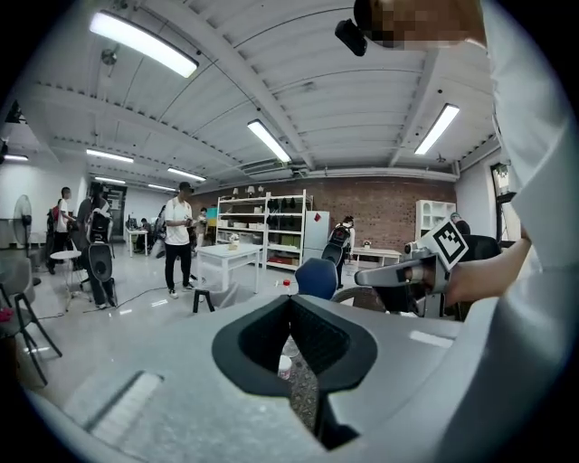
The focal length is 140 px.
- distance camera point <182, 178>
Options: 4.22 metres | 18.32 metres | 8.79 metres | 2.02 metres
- 4.22 metres
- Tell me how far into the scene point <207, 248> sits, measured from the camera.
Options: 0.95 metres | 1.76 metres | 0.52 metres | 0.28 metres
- 1.76 metres
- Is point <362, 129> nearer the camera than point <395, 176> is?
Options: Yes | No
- Yes
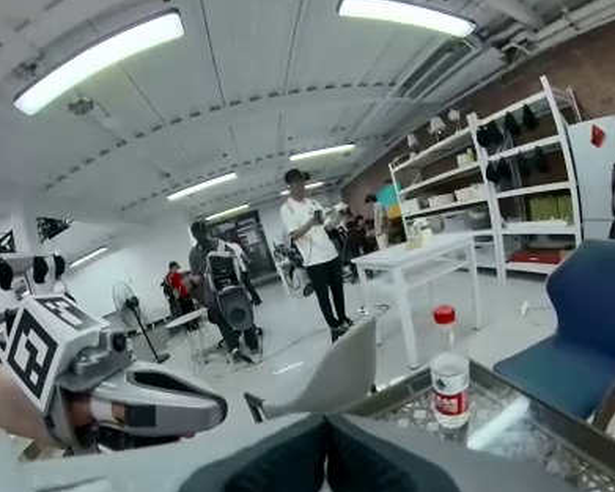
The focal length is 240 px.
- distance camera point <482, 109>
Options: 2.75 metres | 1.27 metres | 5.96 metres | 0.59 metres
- 2.75 metres
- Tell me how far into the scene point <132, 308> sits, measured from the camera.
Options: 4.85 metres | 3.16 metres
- 3.16 metres
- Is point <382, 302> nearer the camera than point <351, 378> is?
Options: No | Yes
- No
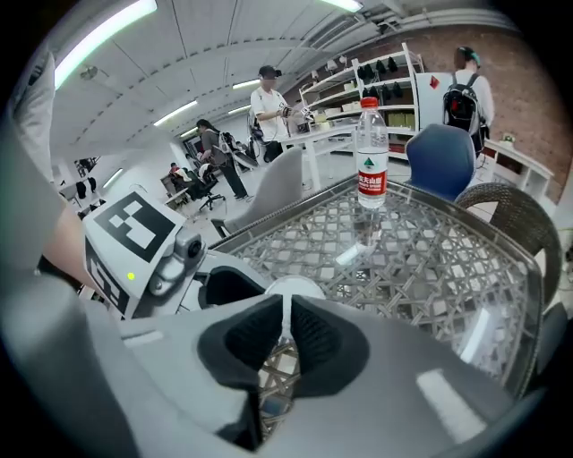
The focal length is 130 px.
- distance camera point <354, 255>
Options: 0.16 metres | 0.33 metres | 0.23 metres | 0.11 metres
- 0.23 metres
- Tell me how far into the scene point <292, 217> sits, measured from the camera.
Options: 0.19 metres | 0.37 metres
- 0.37 metres
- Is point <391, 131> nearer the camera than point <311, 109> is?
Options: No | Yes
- Yes
